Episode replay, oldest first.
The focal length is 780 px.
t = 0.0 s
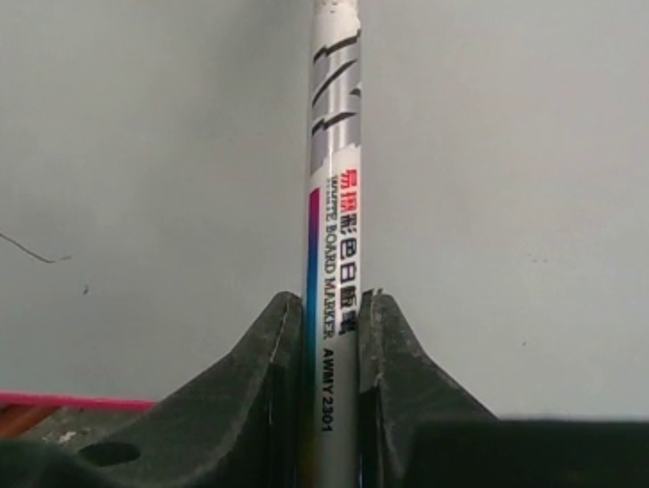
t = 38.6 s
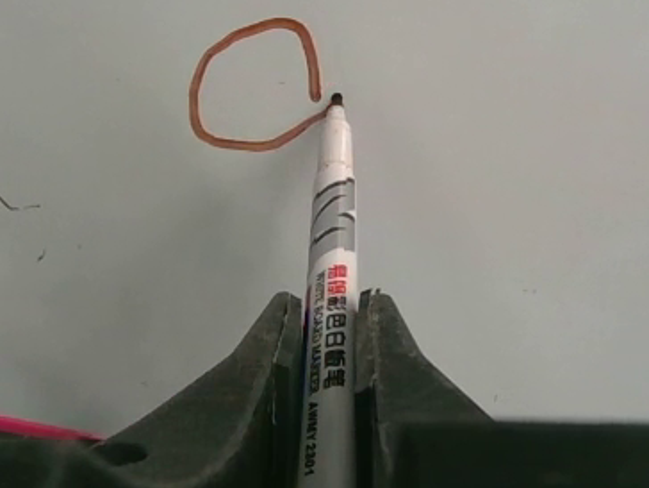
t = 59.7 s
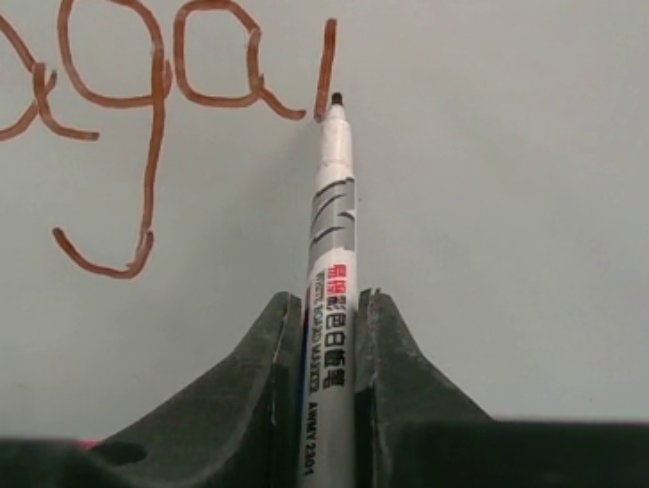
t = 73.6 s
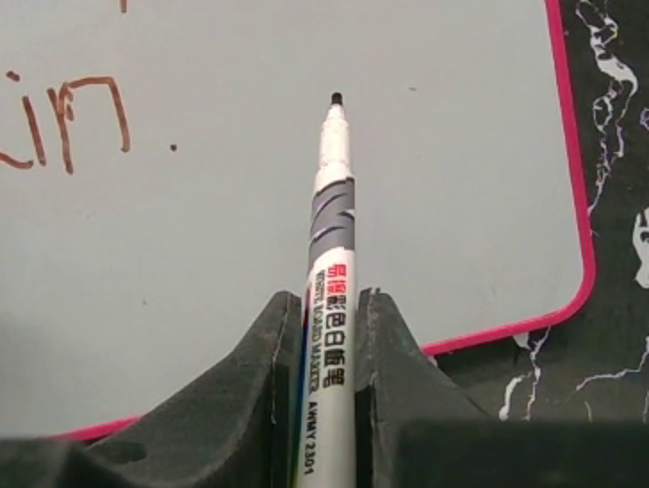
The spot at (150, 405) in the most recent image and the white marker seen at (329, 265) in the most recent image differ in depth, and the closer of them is the white marker seen at (329, 265) in the most recent image.
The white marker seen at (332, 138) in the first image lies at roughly 13.8 cm from the camera.
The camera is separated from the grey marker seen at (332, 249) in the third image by 15.6 cm.
